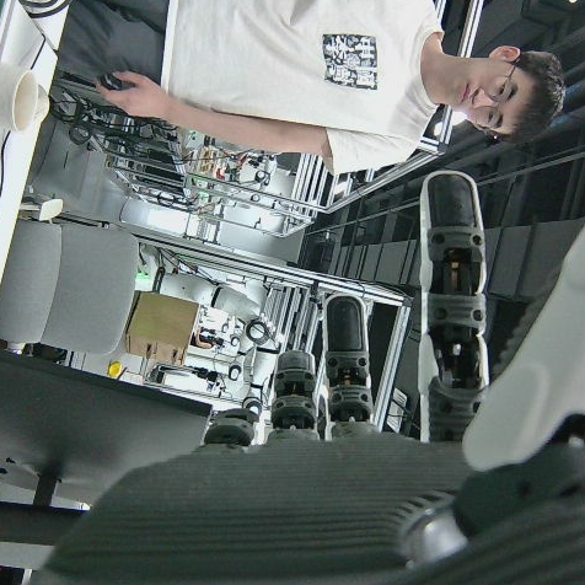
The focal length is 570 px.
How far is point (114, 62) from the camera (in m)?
1.236
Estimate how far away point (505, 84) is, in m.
1.245
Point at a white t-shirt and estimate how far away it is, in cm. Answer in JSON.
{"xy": [309, 59], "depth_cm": 125.0}
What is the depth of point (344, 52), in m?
1.251
